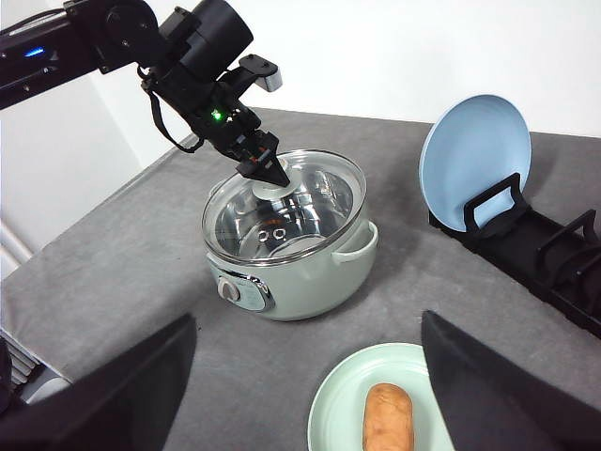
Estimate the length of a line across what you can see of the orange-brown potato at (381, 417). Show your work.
Actual span ~ 4.9 cm
Opposite edges: (364, 417), (411, 417)
Span in the image = 411 - 364 = 47 px
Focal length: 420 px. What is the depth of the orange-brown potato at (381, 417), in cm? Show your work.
Depth = focal length * actual span / span in the image = 420 * 4.9 / 47 = 43.8 cm
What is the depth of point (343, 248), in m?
0.541
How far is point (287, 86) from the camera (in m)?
1.090
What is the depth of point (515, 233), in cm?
63.7
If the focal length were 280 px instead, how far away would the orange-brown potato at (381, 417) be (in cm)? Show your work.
Depth = focal length * actual span / span in the image = 280 * 4.9 / 47 = 29.2 cm
